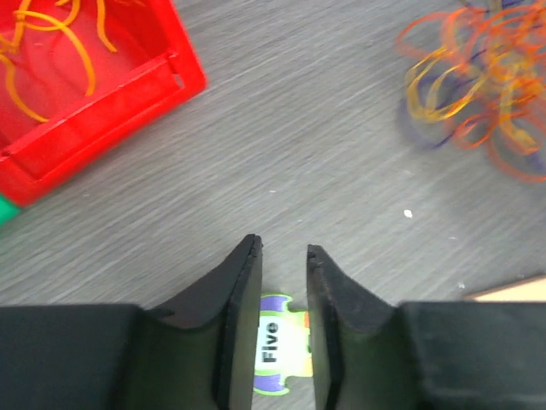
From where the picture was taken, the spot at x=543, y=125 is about 11.3 inches away.
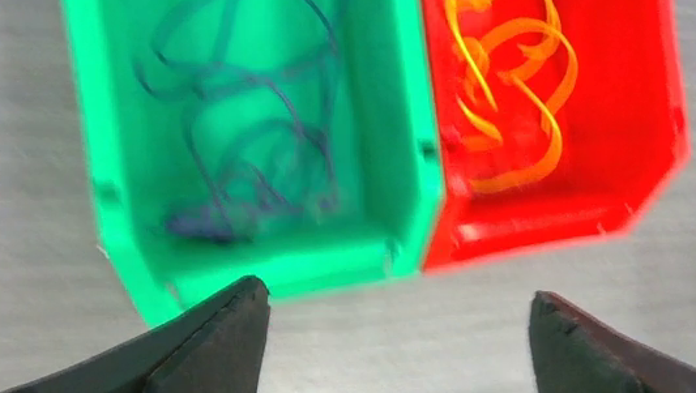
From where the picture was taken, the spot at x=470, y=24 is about 11.8 inches away.
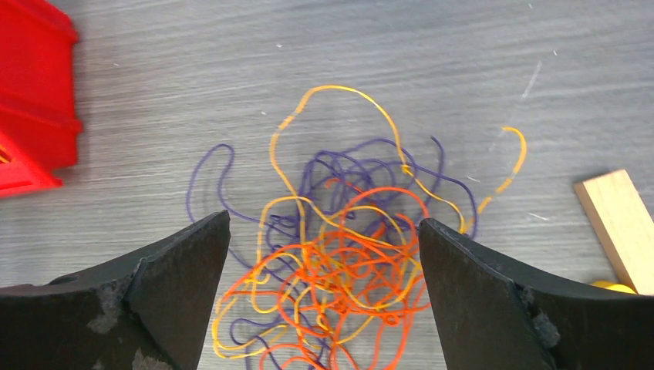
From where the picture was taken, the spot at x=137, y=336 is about 3.1 inches away.
